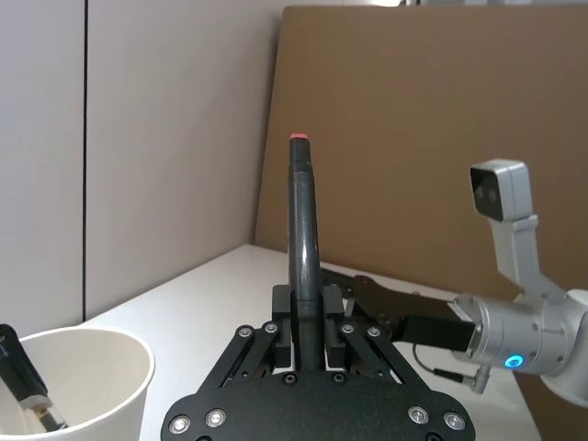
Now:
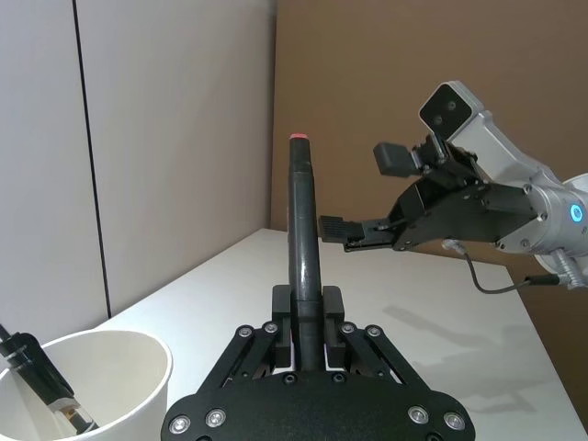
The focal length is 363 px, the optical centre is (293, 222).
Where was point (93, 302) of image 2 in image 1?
[70, 304]
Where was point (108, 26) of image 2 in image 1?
[116, 30]
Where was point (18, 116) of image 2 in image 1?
[16, 107]
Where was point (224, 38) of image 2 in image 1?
[227, 53]
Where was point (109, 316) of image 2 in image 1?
[84, 319]
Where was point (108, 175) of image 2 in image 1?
[100, 175]
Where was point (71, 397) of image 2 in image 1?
[44, 395]
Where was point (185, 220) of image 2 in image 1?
[171, 228]
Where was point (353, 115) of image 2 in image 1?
[345, 139]
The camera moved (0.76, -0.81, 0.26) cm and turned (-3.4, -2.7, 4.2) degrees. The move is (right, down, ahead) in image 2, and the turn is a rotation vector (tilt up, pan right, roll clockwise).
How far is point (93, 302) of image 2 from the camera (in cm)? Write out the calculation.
Match in image 1: (70, 304)
Lens distortion: small
Corrected for the turn = (70, 304) rotated by (3.4, 2.7, -4.2) degrees = (101, 295)
Disparity in x = 101 - 93 = 8 px, too small to triangulate
Depth ≈ 43.6 cm
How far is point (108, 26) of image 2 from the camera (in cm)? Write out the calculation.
Match in image 1: (116, 30)
Lens distortion: small
Corrected for the turn = (116, 30) rotated by (3.4, 2.7, -4.2) degrees = (117, 20)
Disparity in x = 117 - 108 = 9 px, too small to triangulate
Depth ≈ 39.4 cm
